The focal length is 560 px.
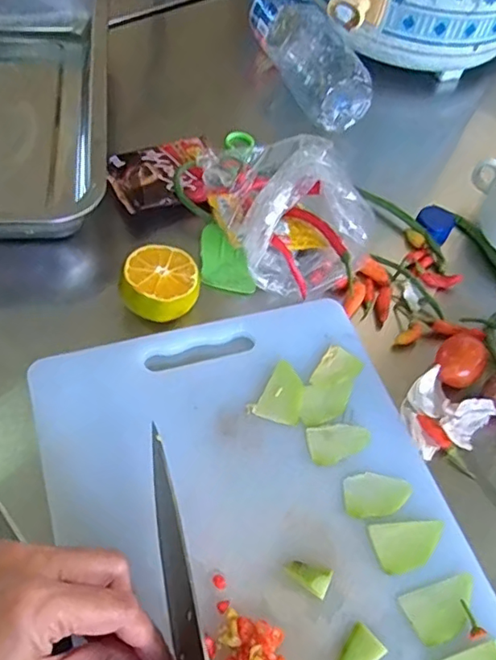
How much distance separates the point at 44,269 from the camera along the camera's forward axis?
457 mm

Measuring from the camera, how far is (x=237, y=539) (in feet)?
1.030

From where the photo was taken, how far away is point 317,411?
0.366m

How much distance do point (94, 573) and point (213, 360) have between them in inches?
6.74

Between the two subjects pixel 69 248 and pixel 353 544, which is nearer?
pixel 353 544

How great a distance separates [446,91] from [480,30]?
0.080 m

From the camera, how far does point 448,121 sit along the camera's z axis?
0.709 meters

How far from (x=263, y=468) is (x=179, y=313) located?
127 millimetres

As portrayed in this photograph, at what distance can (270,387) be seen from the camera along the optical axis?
37.3 centimetres

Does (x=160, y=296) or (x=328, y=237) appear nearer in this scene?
(x=160, y=296)

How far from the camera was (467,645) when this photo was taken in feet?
0.958

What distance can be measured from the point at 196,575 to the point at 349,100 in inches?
17.77

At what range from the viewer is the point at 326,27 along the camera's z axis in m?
0.595

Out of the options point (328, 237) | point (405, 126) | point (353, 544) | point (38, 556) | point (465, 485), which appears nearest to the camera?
point (38, 556)

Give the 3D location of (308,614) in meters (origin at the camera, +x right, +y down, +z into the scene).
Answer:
(0.033, 0.156, 0.295)

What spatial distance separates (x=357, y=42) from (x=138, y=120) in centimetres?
40.4

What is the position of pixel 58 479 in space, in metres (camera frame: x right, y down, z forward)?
(-0.113, 0.089, 0.325)

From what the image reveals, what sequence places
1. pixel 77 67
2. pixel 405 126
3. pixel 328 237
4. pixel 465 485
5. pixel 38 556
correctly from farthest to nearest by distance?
pixel 405 126
pixel 77 67
pixel 328 237
pixel 465 485
pixel 38 556

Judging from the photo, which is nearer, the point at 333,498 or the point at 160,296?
the point at 333,498

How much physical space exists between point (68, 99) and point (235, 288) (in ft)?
0.904

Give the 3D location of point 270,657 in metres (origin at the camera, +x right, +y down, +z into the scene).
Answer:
(0.011, 0.169, 0.276)

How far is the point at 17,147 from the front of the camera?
506 millimetres

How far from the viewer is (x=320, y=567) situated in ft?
1.014
